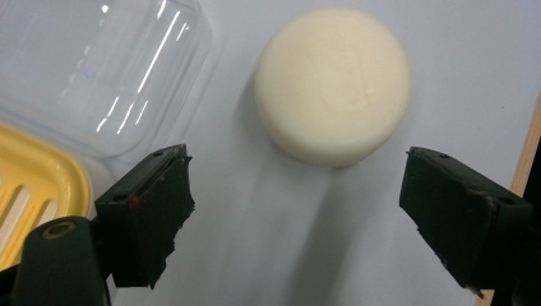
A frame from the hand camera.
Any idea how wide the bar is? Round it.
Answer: Approx. 6 cm.
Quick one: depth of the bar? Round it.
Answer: Approx. 11 cm.
